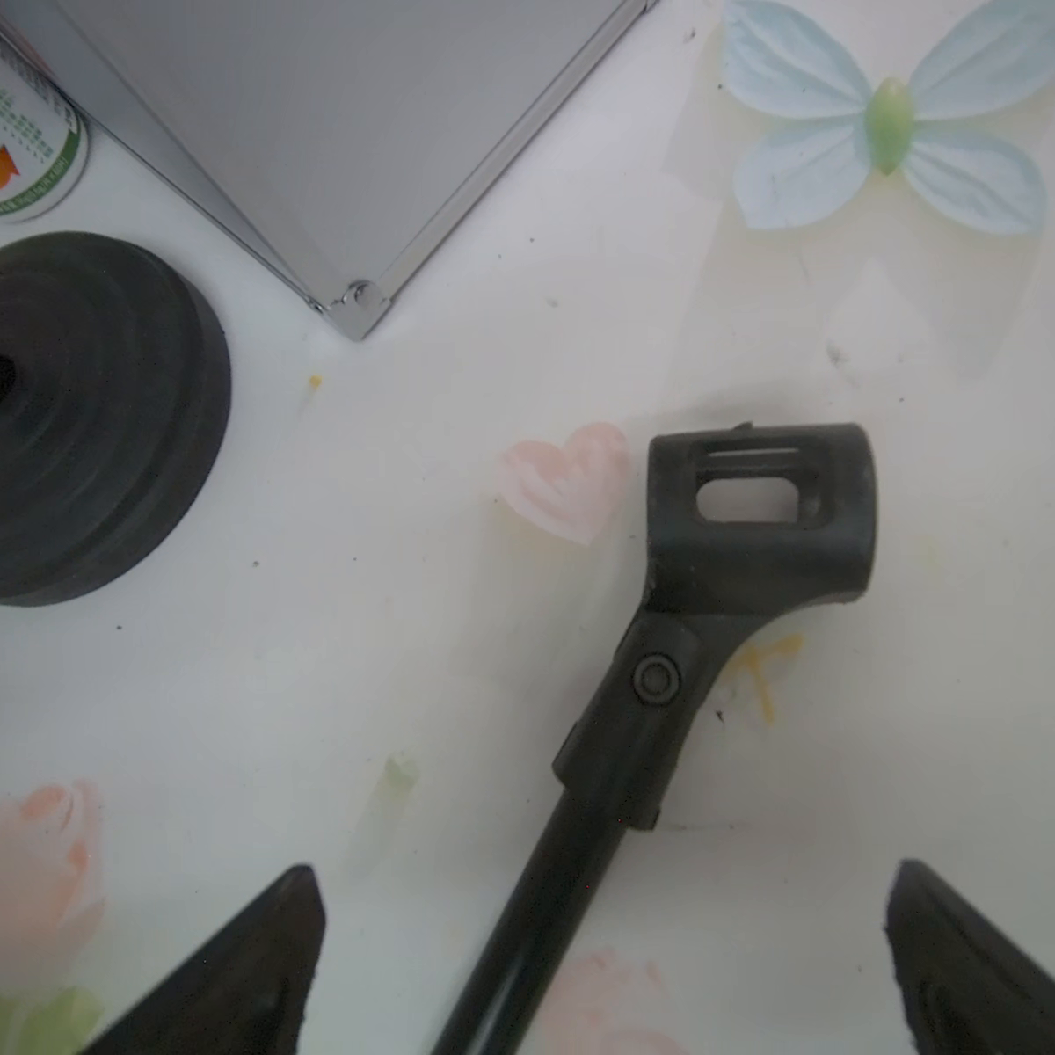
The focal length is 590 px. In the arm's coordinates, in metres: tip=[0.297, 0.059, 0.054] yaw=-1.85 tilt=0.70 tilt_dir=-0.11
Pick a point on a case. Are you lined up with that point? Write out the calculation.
Case: pixel (323, 118)
Where the gripper would land if it went straight down: (628, 842)
Error right in the image ≈ -0.072 m
Error up in the image ≈ 0.155 m
Image right, in the arm's axes = (cos(yaw), sin(yaw)) = (cos(-1.85), sin(-1.85)) = (-0.276, -0.961)
Image up, in the arm's axes = (-sin(yaw), cos(yaw)) = (0.961, -0.276)
Move = error right × image right + error up × image up = -0.072 × (-0.276, -0.961) + 0.155 × (0.961, -0.276) = (0.169, 0.026) m
Target = tip + move = (0.297, 0.059) + (0.169, 0.026) = (0.466, 0.085) m
Length of the move = √(0.169² + 0.026²) = 0.171 m
Lined up (within 0.02 m)? 0.171 ≥ 0.02, so no
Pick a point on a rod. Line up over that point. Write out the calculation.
Rod: pixel (534, 924)
Where the gripper would land if it went straight down: (628, 842)
Error right in the image ≈ -0.020 m
Error up in the image ≈ -0.015 m
Image right, in the arm's axes = (cos(yaw), sin(yaw)) = (cos(-1.85), sin(-1.85)) = (-0.276, -0.961)
Image up, in the arm's axes = (-sin(yaw), cos(yaw)) = (0.961, -0.276)
Move = error right × image right + error up × image up = -0.020 × (-0.276, -0.961) + (-0.015) × (0.961, -0.276) = (-0.009, 0.023) m
Target = tip + move = (0.297, 0.059) + (-0.009, 0.023) = (0.288, 0.082) m
Length of the move = √((-0.009)² + 0.023²) = 0.025 m
Lined up to begin with (within 0.02 m)? 0.025 ≥ 0.02, so no
